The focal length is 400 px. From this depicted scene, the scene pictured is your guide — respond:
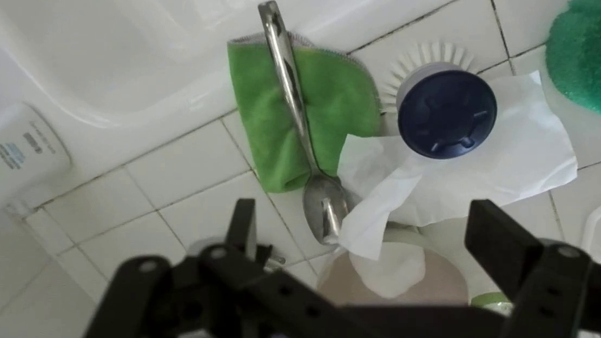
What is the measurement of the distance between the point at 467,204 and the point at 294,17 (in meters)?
0.200

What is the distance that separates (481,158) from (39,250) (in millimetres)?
444

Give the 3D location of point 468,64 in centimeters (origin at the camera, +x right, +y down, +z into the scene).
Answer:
(12.2, -7.6, 29.3)

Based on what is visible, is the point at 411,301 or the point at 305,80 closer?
the point at 305,80

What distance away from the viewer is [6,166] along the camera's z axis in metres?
0.311

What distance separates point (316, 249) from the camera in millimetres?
392

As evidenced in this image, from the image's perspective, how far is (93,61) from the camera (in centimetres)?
34.8

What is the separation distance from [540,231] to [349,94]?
214mm

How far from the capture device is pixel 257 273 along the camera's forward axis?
0.328 ft

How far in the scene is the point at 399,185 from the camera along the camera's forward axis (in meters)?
0.292

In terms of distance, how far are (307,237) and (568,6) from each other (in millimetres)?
272

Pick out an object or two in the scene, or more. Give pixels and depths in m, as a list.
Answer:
- white bottle [4,157]: 0.311 m
- green scrubber [595,47]: 0.253 m
- dark blue knob [447,114]: 0.240 m
- metal spoon [286,74]: 0.298 m
- folded green cloth [335,96]: 0.309 m
- white paper towel [513,134]: 0.299 m

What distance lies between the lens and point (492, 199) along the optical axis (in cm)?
31.3

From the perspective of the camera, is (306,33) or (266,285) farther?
(306,33)

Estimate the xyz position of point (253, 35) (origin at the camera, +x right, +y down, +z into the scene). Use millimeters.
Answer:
(-35, -101, 299)

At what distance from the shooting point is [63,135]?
1.170ft

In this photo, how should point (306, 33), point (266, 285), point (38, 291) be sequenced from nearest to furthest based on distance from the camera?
point (266, 285)
point (306, 33)
point (38, 291)

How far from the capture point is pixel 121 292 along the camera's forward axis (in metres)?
0.096
